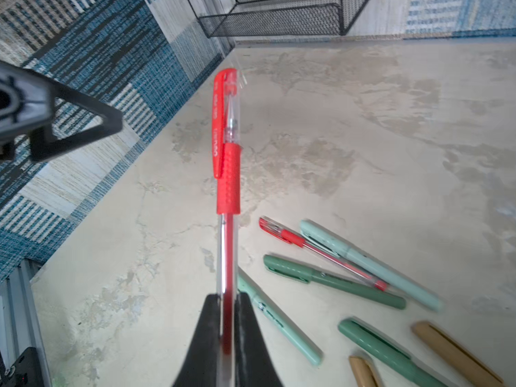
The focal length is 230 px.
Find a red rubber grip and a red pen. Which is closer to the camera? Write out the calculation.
Red rubber grip: pixel (228, 182), depth: about 9.9 cm
Red pen: pixel (269, 226), depth: about 30.3 cm
Compare the depths: 9.9 < 30.3
Answer: red rubber grip
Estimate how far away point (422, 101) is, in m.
0.315
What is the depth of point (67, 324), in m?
0.367
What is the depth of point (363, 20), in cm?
43.7
